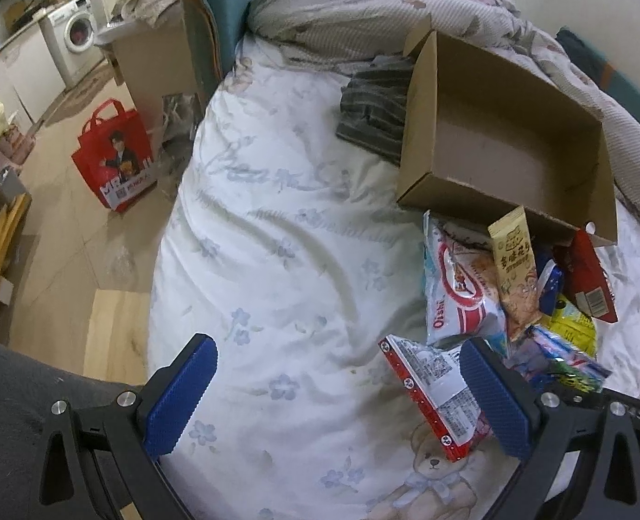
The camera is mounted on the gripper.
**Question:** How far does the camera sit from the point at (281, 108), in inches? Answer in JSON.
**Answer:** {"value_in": 14.3}

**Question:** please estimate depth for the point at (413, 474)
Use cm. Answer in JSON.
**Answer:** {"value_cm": 17.2}

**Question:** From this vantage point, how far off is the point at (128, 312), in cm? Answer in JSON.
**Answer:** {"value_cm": 54.3}

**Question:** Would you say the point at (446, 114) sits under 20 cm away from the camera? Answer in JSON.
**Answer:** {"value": false}

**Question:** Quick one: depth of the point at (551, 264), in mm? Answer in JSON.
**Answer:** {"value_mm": 216}

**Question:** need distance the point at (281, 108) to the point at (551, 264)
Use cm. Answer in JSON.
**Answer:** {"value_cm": 38.9}

